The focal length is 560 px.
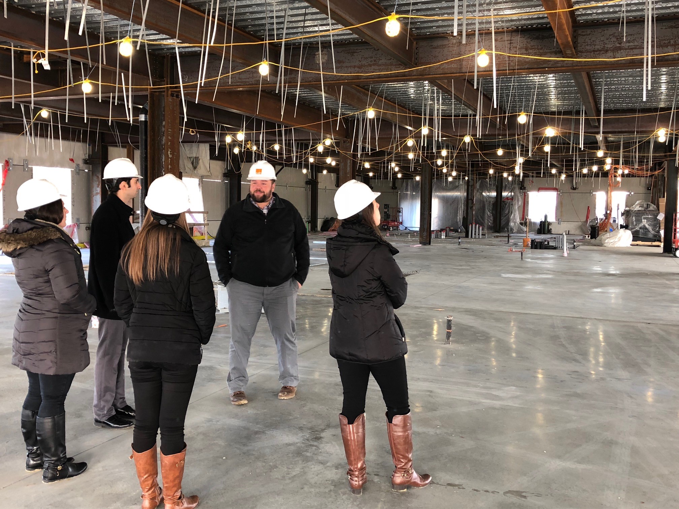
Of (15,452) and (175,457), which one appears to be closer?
(175,457)

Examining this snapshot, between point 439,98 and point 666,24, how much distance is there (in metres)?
6.95

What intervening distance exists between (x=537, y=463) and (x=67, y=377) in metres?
2.83

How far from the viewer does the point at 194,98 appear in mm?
11117

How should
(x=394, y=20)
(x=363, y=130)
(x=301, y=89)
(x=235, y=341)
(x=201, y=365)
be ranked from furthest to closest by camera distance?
1. (x=363, y=130)
2. (x=301, y=89)
3. (x=394, y=20)
4. (x=201, y=365)
5. (x=235, y=341)

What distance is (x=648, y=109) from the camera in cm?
1529

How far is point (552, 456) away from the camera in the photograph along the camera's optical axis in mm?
3547

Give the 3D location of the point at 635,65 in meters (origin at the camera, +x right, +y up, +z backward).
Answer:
(4.38, 2.80, -8.27)

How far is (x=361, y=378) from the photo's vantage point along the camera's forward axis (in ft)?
9.87

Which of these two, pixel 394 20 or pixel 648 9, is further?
pixel 394 20

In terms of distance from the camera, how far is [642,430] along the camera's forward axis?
13.1 ft

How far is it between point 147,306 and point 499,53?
22.8 feet

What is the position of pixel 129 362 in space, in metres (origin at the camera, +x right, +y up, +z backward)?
(-1.02, -0.52, -2.71)

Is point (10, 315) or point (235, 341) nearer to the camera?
point (235, 341)

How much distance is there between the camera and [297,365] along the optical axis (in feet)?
17.1

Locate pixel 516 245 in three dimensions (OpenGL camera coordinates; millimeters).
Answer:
(7938, 384, -25031)

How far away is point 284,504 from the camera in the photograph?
2928mm

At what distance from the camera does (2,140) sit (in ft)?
61.4

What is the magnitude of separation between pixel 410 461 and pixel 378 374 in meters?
0.55

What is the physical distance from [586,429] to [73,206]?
21773mm

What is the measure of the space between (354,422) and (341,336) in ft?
1.54

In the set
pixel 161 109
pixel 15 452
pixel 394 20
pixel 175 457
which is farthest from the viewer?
pixel 161 109

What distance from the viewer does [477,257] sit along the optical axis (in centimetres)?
1895
